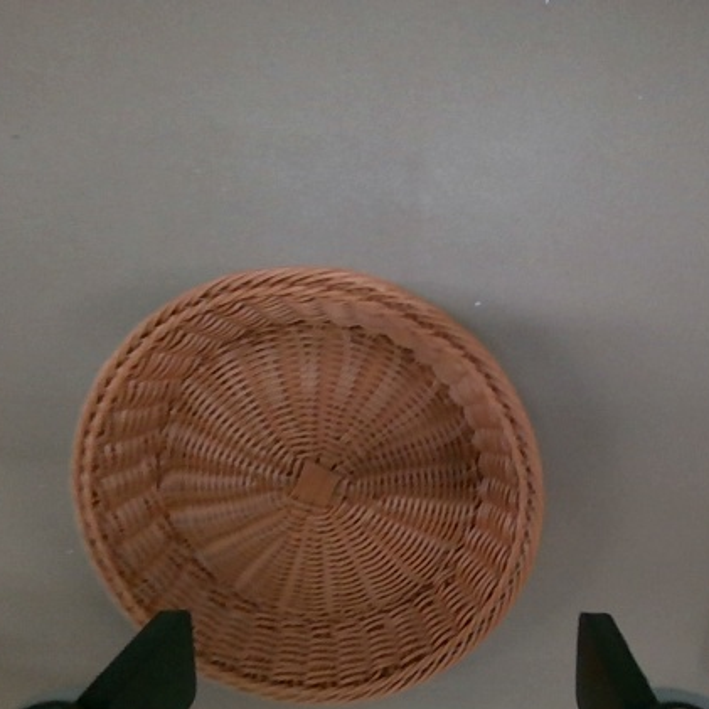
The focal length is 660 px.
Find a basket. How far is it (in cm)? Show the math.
Location: (305, 472)
Endpoints: (74, 485), (541, 485)
Span in the image = 541 − 74 = 467 px
Actual span ≈ 28.8 cm
Depth = focal length × actual span ÷ span in the image = 660 × 28.8 ÷ 467 = 40.7 cm
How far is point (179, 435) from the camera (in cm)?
43.6
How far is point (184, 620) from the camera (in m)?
0.145
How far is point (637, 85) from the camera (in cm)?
39.8
